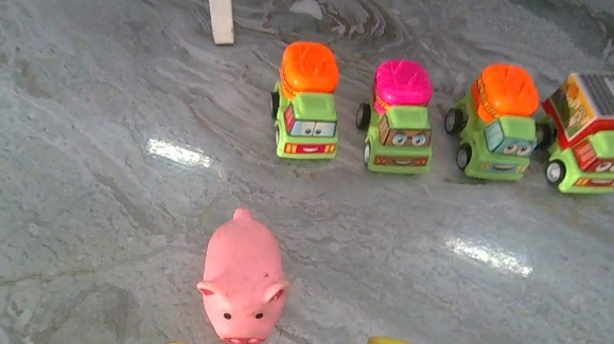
The real-world width of the small pink plastic pig is close to 3 cm.
From the viewpoint of this photo, the small pink plastic pig is 15 cm away.
At full length, the small pink plastic pig measures close to 5 cm.
